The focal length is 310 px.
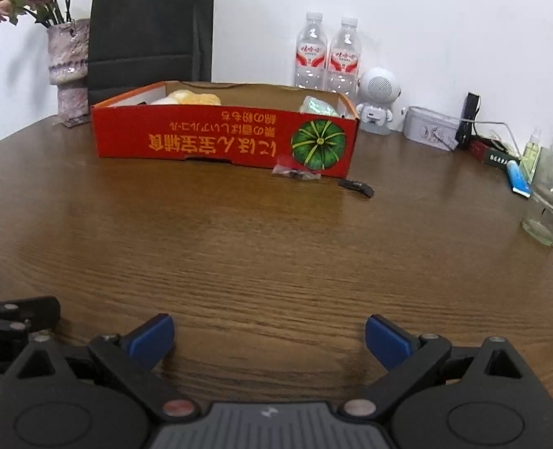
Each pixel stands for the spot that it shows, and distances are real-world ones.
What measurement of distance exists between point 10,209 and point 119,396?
32.2 cm

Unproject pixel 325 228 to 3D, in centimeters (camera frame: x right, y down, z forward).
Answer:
(4.0, 0.3, 25.2)

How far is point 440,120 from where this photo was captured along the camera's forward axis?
0.53 metres

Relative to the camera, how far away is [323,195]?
0.30m

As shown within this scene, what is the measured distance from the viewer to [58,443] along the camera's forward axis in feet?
0.11

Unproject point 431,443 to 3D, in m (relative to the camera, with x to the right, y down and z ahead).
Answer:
(0.028, 0.039, 0.040)

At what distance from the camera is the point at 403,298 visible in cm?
18.9

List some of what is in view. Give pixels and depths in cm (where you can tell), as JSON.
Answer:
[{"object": "tin", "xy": [430, 128], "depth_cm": 54.0}, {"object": "black clip", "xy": [357, 187], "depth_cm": 31.6}, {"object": "small clear packet", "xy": [297, 172]}, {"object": "blue tube", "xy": [519, 182], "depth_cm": 42.7}, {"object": "pale green packet", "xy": [318, 106]}, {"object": "black paper bag", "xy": [150, 25], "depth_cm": 45.8}]

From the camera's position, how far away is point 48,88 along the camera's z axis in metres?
0.63

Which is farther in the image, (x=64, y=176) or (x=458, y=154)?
(x=458, y=154)

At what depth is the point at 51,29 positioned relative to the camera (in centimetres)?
43.5

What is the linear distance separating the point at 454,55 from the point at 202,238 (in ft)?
2.12

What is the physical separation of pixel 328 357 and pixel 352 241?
0.363 ft

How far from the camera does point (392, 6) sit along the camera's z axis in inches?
19.03

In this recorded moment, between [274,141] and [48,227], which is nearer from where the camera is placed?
[48,227]

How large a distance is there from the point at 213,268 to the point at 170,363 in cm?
7.6

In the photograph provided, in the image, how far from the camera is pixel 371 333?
12.6 centimetres

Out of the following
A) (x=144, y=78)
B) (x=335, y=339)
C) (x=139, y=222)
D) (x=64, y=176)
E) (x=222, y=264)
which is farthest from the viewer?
(x=144, y=78)
